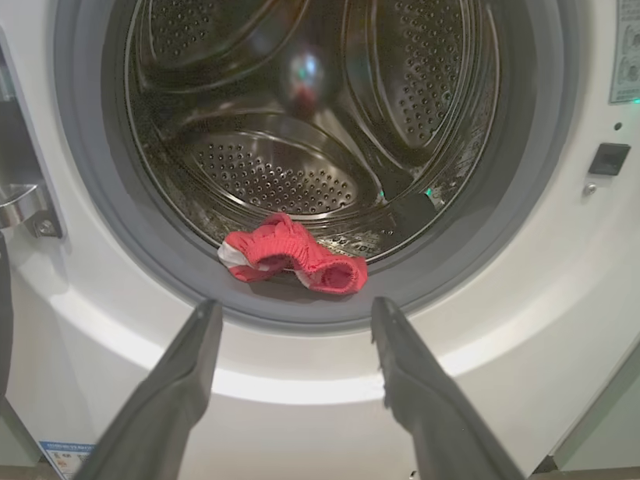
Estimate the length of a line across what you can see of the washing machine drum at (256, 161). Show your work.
Physical size ≈ 32.9 cm
Opposite edges: (78, 161), (554, 161)
Size in the image = 554 - 78 = 476 px
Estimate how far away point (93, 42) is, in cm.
22.0
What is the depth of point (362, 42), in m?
0.540
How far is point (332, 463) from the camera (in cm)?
45.3
